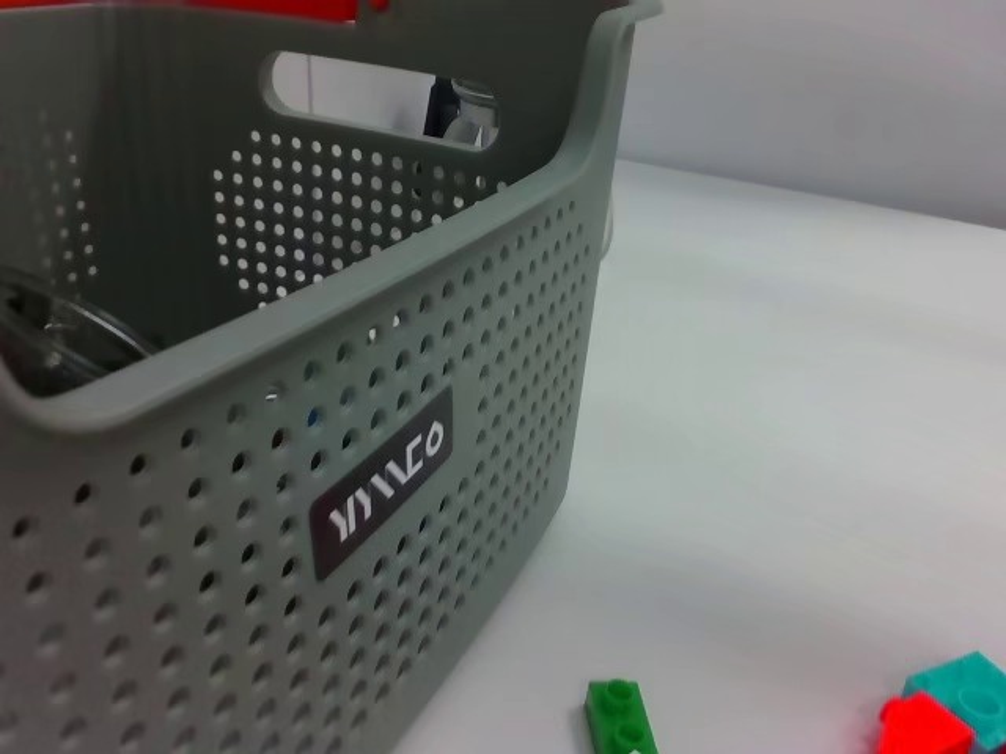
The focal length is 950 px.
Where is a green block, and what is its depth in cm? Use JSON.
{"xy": [616, 713], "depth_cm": 28.9}
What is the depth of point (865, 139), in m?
0.834
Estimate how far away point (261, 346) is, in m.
0.156
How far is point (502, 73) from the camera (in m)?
0.361
